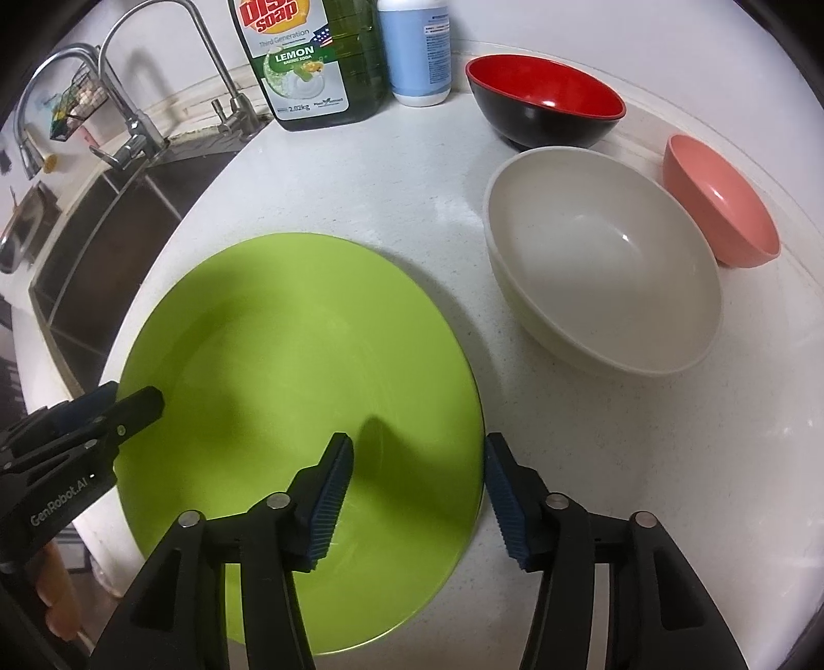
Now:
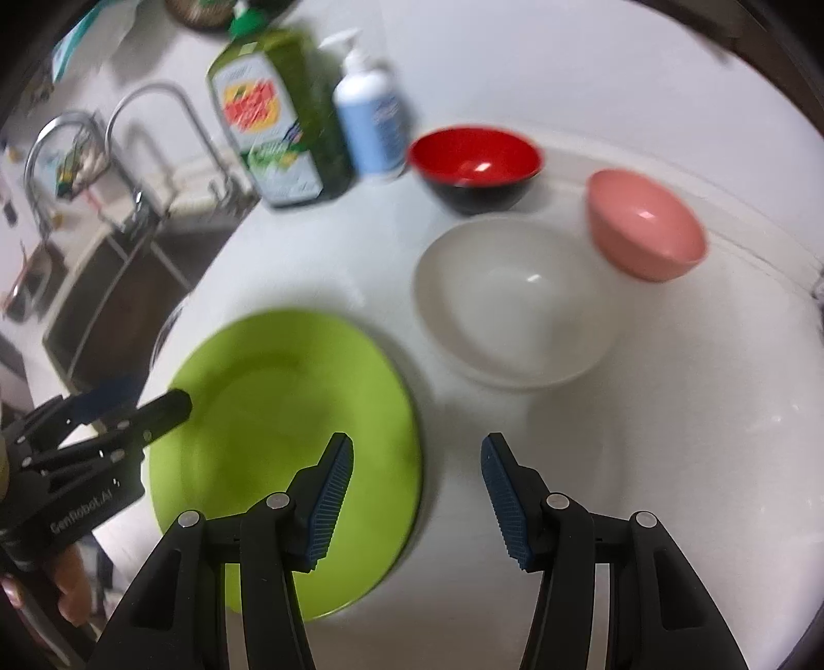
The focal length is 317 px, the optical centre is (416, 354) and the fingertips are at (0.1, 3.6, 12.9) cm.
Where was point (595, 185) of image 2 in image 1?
[674, 146]
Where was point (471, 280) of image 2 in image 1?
[550, 221]
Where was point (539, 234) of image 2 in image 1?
[633, 179]
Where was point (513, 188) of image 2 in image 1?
[586, 130]
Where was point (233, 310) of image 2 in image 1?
[225, 239]
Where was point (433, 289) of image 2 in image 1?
[507, 223]
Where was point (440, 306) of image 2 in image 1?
[512, 247]
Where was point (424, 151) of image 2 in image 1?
[482, 70]
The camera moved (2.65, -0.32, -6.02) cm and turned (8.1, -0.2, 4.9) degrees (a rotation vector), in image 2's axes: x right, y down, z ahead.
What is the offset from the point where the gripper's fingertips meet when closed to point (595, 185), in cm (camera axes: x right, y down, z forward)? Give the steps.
Match in image 1: (674, 146)
Lens distortion: too large to triangulate
Depth ≈ 22.6 cm
Right of the camera ≈ 16.4 cm
Down from the camera ≈ -15.5 cm
From the fingertips = (right, down, depth) - fingertips = (16.4, -15.5, 22.6) - (0.1, 3.6, 12.9) = (16.3, -19.1, 9.7) cm
Between the fingers? no
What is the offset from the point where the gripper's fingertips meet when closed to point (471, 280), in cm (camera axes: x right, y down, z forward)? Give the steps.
Match in image 1: (550, 221)
Lens distortion: too large to triangulate
Depth ≈ 22.6 cm
Right of the camera ≈ 4.1 cm
Down from the camera ≈ -5.4 cm
From the fingertips = (right, down, depth) - fingertips = (4.1, -5.4, 22.6) - (0.1, 3.6, 12.9) = (4.0, -9.0, 9.7) cm
Between the fingers? no
